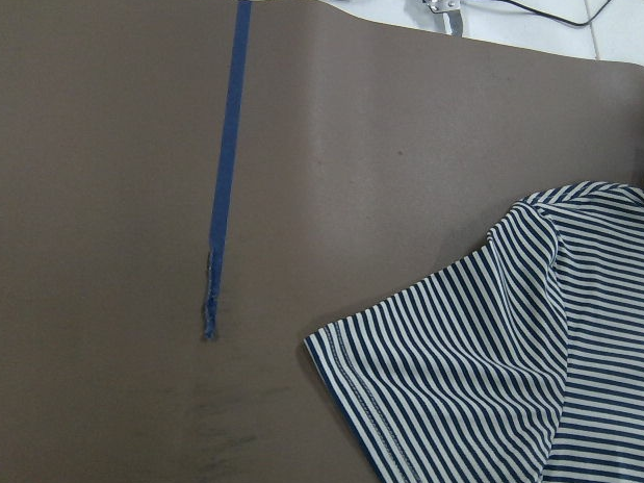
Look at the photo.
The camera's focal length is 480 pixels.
The estimated depth of pixel (630, 122) from the camera is 402 mm.
The estimated depth of pixel (142, 267) from the camera is 288 mm.
The estimated depth of pixel (352, 30) from the camera is 377 mm.
The estimated depth of pixel (256, 34) from the camera is 360 mm.
The estimated depth of pixel (47, 407) from the camera is 255 mm.
